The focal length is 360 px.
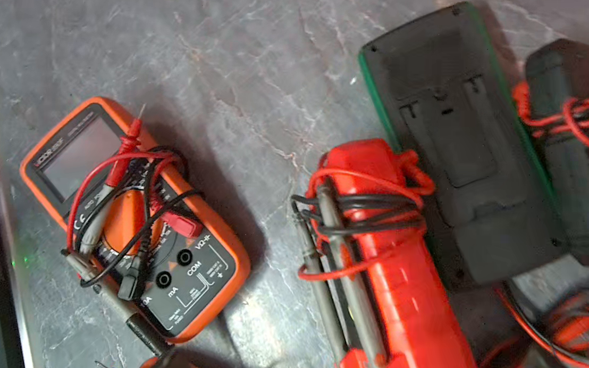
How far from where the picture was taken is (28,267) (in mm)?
348

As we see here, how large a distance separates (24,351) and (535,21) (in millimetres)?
468

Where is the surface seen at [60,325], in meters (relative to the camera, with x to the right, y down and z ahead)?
(-0.184, 0.105, 0.329)

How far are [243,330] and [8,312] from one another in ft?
0.675

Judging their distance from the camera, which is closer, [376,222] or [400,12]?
[376,222]

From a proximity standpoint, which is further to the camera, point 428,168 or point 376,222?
point 428,168

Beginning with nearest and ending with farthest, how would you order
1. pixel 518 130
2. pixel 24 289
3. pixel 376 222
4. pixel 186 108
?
1. pixel 376 222
2. pixel 518 130
3. pixel 186 108
4. pixel 24 289

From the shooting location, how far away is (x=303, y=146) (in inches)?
11.00

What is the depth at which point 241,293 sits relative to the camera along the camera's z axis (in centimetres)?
28.1

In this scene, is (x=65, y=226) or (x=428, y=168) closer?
(x=428, y=168)

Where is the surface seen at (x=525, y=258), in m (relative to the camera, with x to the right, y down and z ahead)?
(0.131, 0.039, 0.186)

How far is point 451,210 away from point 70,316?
1.014ft

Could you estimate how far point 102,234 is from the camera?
0.273 m

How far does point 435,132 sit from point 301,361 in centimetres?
17.4

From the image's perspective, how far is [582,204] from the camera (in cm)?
16.5

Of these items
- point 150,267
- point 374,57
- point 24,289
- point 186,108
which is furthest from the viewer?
point 24,289

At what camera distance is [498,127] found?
202mm

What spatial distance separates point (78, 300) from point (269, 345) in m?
0.167

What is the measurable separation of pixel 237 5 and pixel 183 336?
247 mm

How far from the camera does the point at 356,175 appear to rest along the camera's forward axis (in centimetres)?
17.5

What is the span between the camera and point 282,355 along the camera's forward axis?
0.265 meters

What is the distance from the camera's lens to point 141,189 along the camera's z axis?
27.0 cm

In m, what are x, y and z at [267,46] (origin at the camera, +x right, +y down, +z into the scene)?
(-0.020, -0.107, 0.301)
